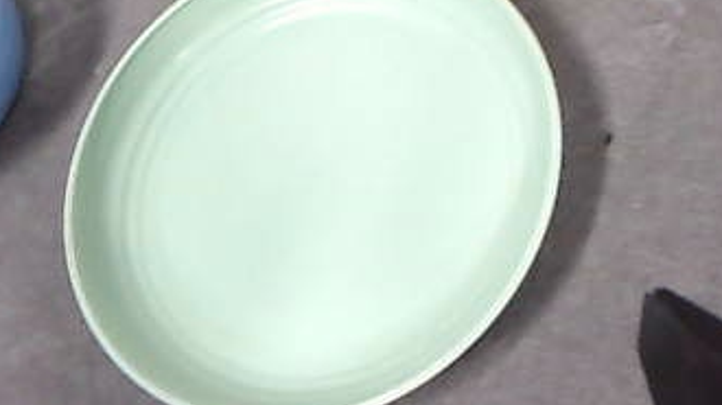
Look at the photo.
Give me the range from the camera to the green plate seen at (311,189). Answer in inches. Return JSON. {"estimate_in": 15.2}
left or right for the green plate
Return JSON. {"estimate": "right"}
